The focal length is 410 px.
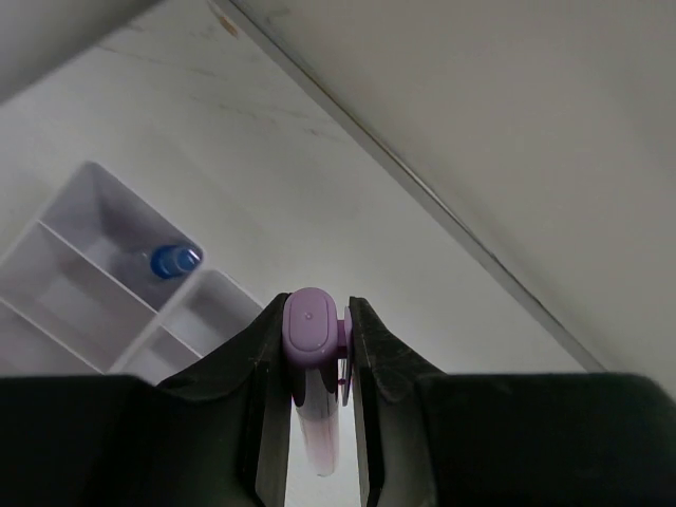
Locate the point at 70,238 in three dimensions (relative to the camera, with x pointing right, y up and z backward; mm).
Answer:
(-208, 16, -315)

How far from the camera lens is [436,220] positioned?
0.49 meters

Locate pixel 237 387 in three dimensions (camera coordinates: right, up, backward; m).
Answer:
(-0.017, -0.021, -0.069)

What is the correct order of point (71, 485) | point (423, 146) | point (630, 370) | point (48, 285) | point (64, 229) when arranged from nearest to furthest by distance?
point (71, 485), point (64, 229), point (48, 285), point (423, 146), point (630, 370)

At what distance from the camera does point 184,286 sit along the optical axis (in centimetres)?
26.3

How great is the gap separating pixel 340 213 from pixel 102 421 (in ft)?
1.37

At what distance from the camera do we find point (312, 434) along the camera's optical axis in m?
0.15

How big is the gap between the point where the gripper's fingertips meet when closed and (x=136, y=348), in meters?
0.18

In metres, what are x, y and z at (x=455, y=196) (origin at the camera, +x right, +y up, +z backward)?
(0.138, 0.075, -0.496)

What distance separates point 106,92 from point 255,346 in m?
0.40

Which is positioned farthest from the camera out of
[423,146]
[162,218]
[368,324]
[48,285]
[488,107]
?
[423,146]

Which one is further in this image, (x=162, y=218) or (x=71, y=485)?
(x=162, y=218)

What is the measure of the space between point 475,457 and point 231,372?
0.06 metres

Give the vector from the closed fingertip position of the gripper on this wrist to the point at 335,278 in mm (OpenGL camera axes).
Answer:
(0, -4, -284)

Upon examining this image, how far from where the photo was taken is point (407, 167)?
0.50 meters

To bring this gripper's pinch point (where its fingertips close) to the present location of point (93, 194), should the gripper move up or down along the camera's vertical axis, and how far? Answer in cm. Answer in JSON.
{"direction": "up", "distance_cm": 6.2}

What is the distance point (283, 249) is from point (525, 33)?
27.6 centimetres

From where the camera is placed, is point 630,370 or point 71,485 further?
point 630,370

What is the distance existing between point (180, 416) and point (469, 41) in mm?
370

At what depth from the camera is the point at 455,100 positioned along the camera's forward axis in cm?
39.0

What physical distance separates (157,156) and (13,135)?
116mm

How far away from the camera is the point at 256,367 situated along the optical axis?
0.08 metres

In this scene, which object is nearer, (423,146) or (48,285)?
(48,285)

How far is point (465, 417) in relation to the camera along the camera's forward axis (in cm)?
3.3

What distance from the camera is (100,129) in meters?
0.38

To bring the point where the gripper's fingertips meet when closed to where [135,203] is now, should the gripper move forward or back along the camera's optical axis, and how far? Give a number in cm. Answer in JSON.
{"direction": "forward", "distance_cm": 11.7}

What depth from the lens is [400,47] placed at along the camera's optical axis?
0.38 m
